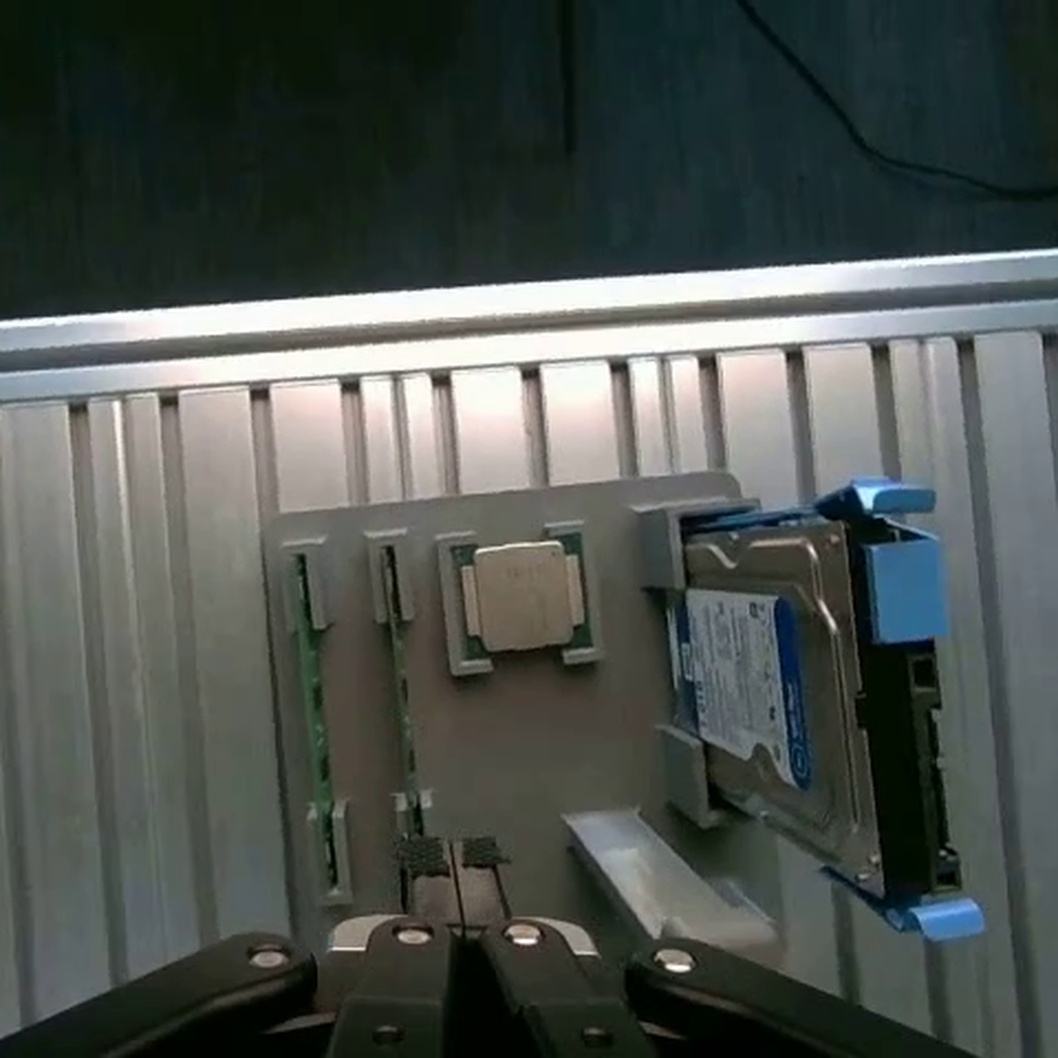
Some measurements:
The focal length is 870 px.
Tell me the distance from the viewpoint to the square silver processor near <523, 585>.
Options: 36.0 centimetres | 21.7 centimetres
36.0 centimetres
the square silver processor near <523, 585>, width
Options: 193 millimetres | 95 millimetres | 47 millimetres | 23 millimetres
47 millimetres
